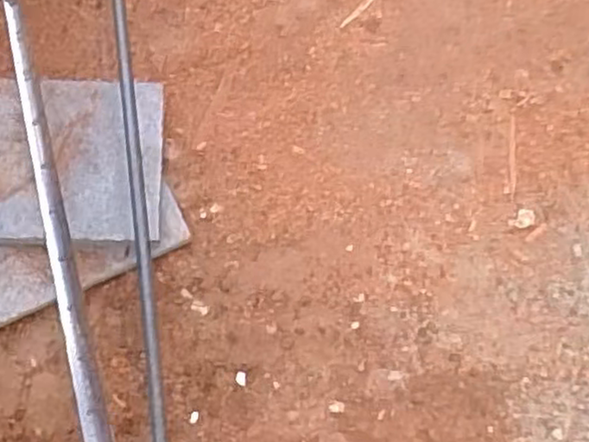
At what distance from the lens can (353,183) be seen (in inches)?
18.50

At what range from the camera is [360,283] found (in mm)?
450

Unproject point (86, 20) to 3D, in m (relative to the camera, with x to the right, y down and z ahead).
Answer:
(-0.153, -0.148, 0.486)

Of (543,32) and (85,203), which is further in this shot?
(543,32)

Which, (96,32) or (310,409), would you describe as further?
(96,32)

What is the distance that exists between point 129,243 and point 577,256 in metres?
0.29

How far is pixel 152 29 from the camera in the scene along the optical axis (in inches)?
19.29

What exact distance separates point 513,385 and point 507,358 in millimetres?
16

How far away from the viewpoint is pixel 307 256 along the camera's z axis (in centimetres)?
45.1

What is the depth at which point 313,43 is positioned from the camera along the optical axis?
0.49 meters

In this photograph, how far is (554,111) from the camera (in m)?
0.50

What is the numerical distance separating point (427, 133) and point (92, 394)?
0.28 metres

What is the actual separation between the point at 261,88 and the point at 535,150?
0.19 meters

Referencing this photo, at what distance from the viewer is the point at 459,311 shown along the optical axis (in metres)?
0.46

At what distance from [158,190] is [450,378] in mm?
213

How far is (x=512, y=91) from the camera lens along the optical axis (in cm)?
49.4

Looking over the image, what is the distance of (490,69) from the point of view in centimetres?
49.6

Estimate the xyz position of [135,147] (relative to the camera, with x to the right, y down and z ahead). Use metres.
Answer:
(-0.085, -0.039, 0.360)

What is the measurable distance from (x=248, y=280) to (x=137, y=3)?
223 millimetres

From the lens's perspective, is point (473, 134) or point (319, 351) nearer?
point (319, 351)

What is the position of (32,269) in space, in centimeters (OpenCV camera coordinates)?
(-16.4, 3.1, 41.7)
